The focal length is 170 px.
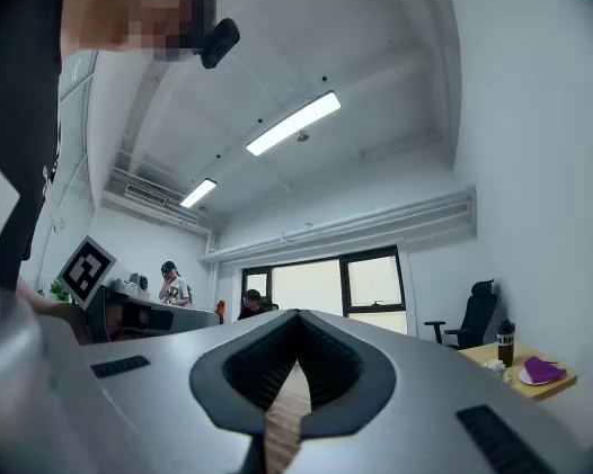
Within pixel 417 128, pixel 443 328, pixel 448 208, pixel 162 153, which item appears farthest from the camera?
pixel 162 153

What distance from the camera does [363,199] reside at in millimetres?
2461

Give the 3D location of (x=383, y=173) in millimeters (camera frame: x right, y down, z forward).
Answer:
(1354, -973, 2356)

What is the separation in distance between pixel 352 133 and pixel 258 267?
3.39 meters

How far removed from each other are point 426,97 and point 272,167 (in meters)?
2.71

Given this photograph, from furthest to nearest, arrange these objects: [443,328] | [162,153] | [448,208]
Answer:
[162,153] → [448,208] → [443,328]

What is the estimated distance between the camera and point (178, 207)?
3.68 m

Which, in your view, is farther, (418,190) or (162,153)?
(162,153)

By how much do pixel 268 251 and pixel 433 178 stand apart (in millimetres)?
3212

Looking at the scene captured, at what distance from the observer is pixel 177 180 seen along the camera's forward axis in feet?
10.67

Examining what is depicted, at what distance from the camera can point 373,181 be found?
2432 mm

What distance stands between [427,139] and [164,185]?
5366mm

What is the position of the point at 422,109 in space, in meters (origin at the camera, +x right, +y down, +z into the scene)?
(1.765, -1.777, 1.687)

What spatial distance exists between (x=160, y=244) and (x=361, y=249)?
4.33m

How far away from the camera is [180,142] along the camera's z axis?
7.655ft

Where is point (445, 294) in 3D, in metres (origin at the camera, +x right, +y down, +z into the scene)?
(1.782, 0.712, 1.596)

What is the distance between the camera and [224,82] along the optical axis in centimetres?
154.0

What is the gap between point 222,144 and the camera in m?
2.50

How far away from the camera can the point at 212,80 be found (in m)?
1.49

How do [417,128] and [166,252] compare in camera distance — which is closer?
[417,128]

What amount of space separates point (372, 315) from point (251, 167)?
3.27m

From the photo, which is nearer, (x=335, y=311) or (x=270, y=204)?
(x=335, y=311)

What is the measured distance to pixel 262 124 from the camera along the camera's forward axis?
219.4 cm
